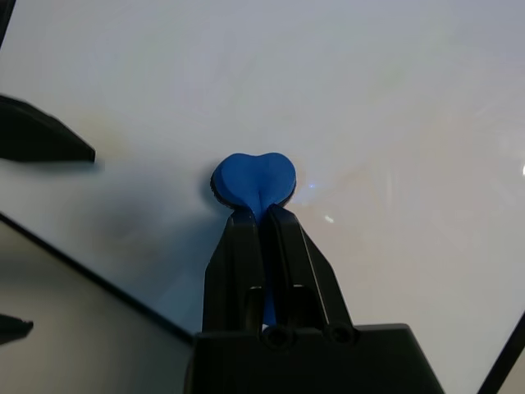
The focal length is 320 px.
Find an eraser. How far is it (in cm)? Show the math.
Pixel: (255, 179)
Edge pixels: (222, 161), (288, 200)
Apparent size = √((288 − 222)² + (200 − 161)²) = 77 px
Actual size ≈ 3.3 cm
Depth = focal length × actual size ÷ apparent size = 320 × 3.3 ÷ 77 = 13.7 cm
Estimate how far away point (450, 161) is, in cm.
16.8
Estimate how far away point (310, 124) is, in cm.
17.6
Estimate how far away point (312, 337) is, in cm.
6.8
